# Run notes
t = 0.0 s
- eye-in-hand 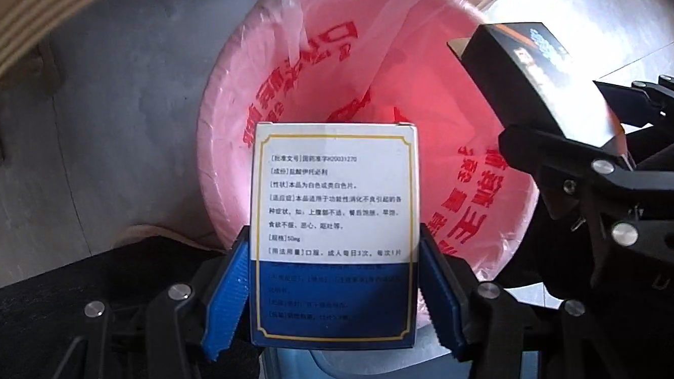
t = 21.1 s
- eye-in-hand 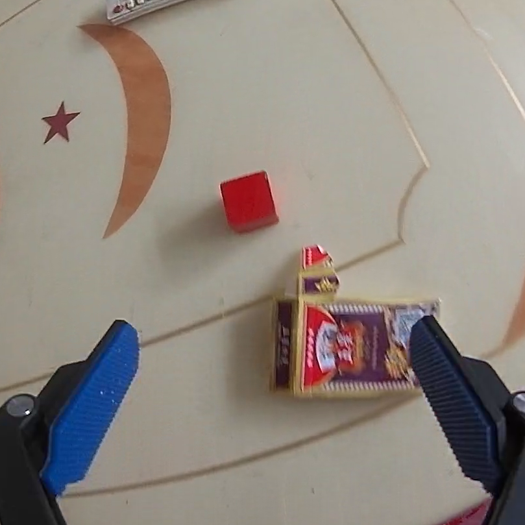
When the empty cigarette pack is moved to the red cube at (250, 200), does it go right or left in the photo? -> left
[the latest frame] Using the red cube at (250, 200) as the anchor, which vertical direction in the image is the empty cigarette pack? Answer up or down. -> down
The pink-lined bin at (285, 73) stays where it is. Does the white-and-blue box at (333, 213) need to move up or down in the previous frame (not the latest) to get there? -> up
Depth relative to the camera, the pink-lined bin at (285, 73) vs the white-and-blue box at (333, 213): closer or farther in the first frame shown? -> farther
